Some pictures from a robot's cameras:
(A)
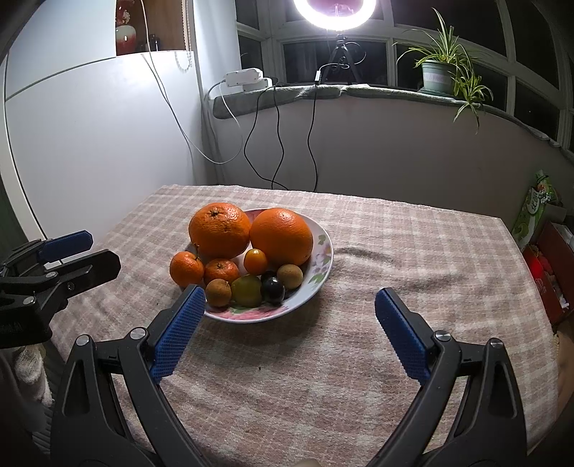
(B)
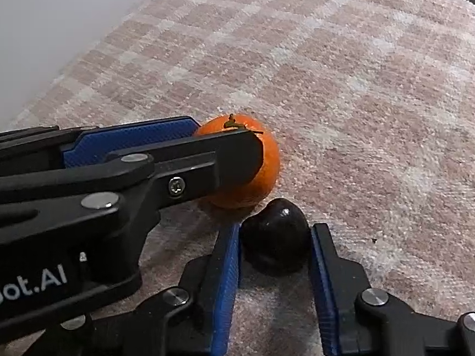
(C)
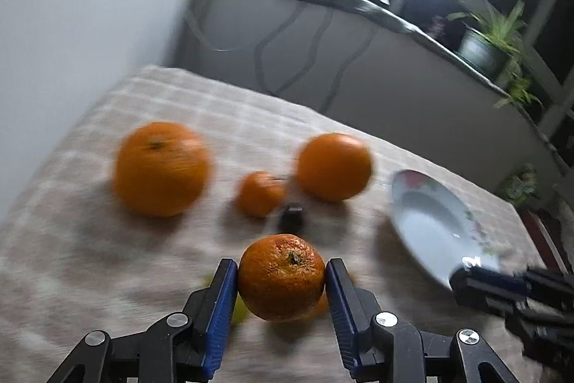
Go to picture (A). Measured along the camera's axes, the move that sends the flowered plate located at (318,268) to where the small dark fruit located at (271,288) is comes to 2 in left, 0 in down and 1 in back.
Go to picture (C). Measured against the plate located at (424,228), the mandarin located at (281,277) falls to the left in the image.
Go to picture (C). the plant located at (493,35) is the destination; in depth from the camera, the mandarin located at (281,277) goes farther
